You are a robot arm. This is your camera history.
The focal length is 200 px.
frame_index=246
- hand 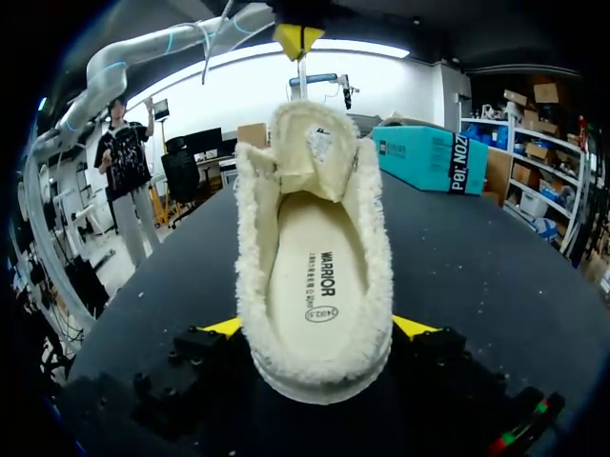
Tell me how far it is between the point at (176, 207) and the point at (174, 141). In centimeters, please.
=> 107
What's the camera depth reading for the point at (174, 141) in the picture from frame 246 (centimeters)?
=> 167
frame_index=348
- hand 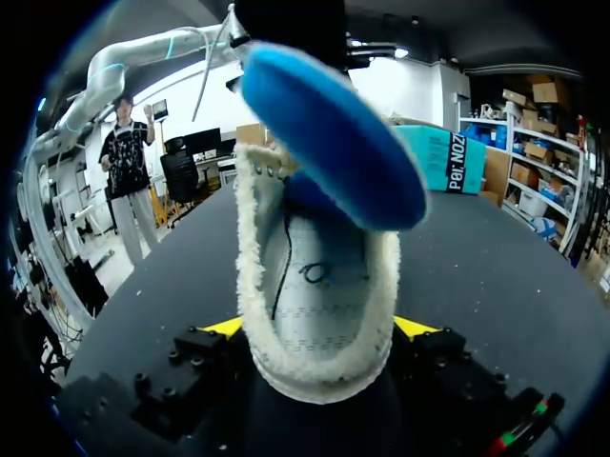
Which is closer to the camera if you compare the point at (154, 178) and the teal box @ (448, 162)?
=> teal box @ (448, 162)
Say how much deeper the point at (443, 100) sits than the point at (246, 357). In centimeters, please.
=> 233
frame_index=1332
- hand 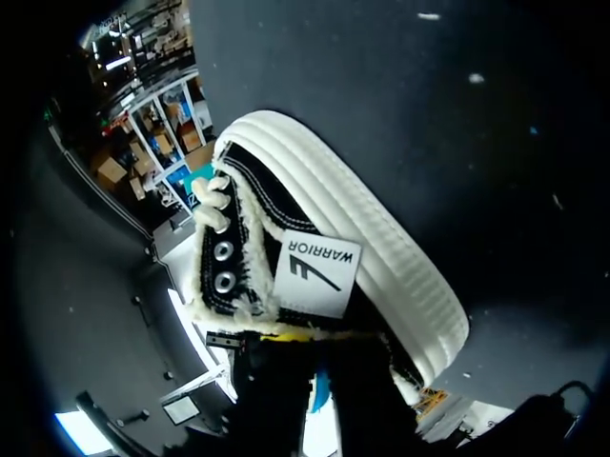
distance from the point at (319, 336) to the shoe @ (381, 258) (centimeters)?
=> 4
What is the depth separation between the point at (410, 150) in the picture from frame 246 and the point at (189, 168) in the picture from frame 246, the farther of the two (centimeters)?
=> 148
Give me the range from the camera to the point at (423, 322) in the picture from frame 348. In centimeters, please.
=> 11
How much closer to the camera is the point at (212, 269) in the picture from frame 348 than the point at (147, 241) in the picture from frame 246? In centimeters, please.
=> 128
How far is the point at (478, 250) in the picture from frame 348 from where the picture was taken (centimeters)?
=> 18
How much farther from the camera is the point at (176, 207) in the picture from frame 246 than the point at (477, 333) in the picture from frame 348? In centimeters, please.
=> 231
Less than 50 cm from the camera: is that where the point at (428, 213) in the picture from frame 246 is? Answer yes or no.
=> yes
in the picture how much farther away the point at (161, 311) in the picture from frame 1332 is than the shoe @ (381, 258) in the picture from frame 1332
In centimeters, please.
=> 261
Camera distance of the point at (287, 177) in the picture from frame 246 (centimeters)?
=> 14
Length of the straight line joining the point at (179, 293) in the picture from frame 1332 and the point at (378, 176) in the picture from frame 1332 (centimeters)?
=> 419
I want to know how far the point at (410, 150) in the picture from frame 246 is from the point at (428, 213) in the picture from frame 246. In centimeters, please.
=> 22
